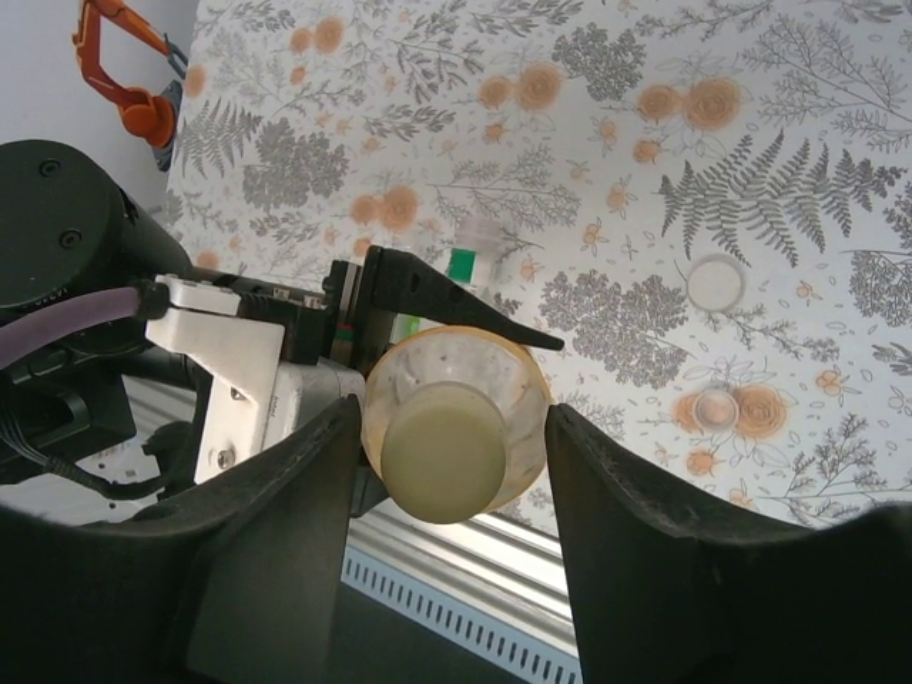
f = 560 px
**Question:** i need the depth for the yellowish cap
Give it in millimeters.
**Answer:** approx. 128 millimeters

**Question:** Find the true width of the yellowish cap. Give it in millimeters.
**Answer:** approx. 29 millimeters

